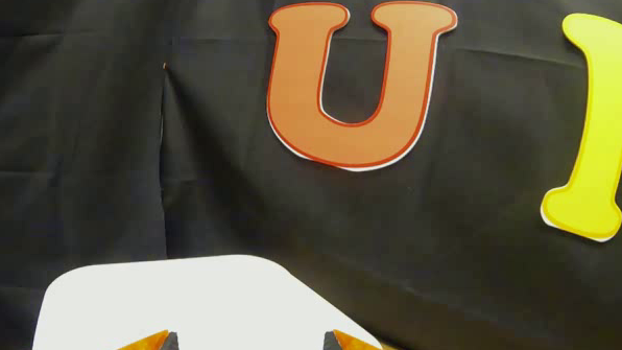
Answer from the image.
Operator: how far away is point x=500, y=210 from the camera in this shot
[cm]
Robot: Somewhere near 35.4cm.
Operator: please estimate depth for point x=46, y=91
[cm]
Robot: Close to 51.8cm.
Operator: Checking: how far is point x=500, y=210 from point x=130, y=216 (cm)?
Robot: Looks like 75.0cm.
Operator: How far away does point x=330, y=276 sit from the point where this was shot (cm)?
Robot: I'd say 51.7cm.
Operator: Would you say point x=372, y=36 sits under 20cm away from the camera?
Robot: No.
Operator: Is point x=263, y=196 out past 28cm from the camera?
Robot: Yes.
